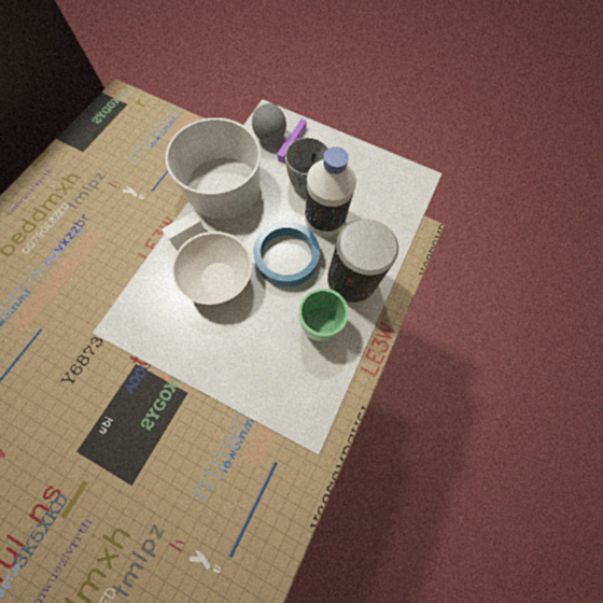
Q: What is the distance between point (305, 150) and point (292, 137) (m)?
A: 0.053 metres
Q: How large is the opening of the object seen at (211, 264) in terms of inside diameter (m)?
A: 0.100 metres
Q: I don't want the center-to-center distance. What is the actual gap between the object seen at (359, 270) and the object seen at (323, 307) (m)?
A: 0.016 metres
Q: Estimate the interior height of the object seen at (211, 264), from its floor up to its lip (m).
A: 0.040 metres
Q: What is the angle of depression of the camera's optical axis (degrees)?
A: 71 degrees
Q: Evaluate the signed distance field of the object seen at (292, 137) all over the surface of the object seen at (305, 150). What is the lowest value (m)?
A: 0.023 metres
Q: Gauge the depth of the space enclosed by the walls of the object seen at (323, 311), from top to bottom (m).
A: 0.057 metres
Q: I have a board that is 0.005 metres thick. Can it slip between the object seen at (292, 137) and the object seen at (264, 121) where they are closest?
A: yes
